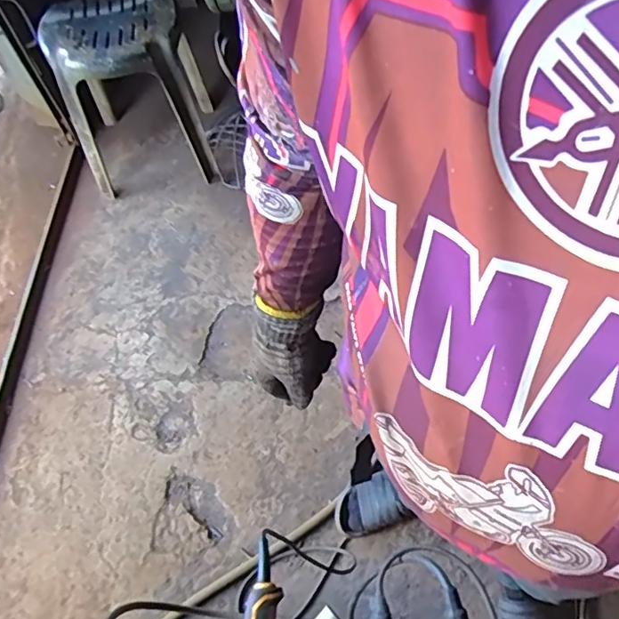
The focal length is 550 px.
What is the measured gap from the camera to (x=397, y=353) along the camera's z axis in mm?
290

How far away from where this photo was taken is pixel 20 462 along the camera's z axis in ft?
4.116

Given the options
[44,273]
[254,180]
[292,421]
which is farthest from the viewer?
[44,273]

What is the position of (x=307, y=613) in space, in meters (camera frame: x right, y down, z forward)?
(-0.003, 0.590, 1.100)

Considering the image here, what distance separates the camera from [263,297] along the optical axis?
1.810ft

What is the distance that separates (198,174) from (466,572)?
1211 millimetres

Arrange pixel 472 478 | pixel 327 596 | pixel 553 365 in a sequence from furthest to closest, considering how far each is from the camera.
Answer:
pixel 327 596
pixel 472 478
pixel 553 365

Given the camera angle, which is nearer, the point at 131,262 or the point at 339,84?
the point at 339,84

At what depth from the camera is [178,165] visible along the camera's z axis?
5.284 ft

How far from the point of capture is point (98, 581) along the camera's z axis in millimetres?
1162

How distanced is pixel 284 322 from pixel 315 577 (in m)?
0.782

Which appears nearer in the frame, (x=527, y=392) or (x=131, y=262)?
(x=527, y=392)

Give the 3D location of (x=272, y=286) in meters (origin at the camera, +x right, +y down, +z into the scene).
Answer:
(-0.035, -0.022, 0.526)

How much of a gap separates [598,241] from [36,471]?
1.327 m

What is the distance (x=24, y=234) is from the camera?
59.94 inches

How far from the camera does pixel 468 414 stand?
25.1 cm

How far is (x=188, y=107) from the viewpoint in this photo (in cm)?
147.0

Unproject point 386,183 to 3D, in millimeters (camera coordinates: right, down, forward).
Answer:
(31, -51, 218)

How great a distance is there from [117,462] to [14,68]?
1.103m

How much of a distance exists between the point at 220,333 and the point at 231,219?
0.341m

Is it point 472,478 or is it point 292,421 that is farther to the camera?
point 292,421

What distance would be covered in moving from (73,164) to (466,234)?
166.0 cm

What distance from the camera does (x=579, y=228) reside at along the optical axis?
0.594ft
